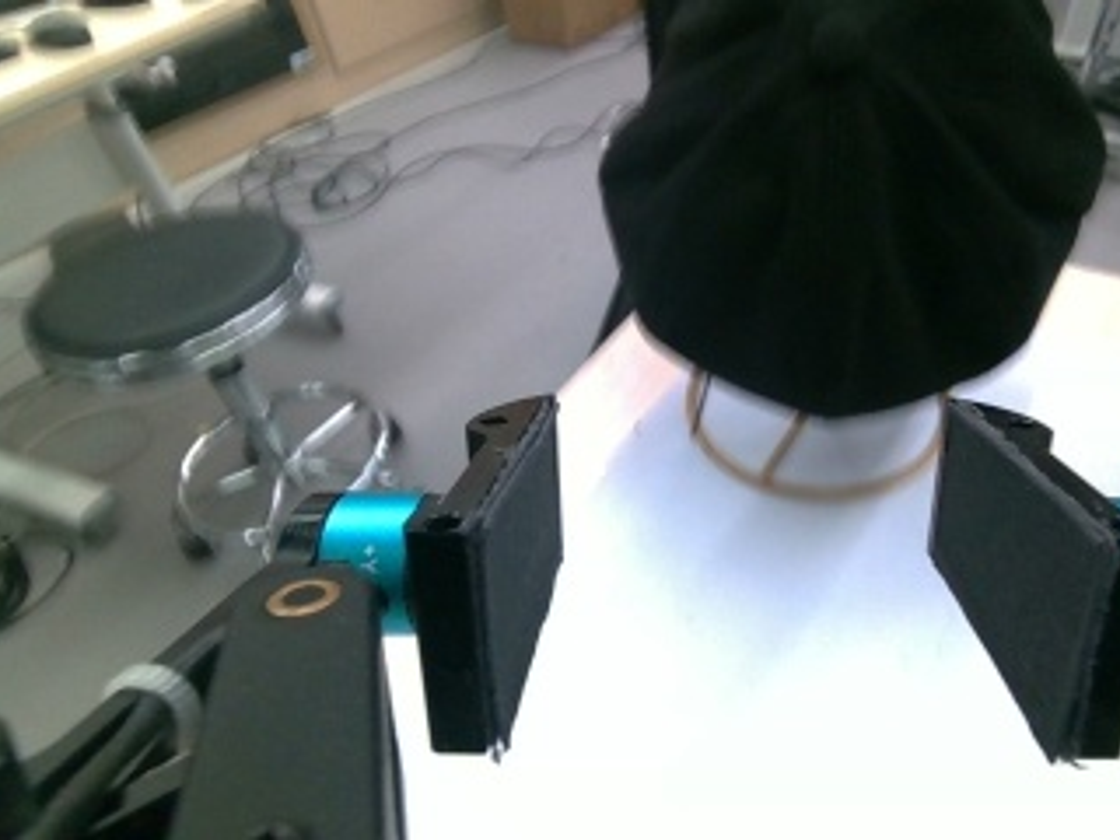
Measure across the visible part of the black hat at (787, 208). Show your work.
Physical size ≈ 20.4 cm
Opposite edges: (607, 208), (1086, 208)
Apparent size = 1086 − 607 = 479 px
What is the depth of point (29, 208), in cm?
136.8
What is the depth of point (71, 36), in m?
1.06
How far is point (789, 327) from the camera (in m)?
0.30
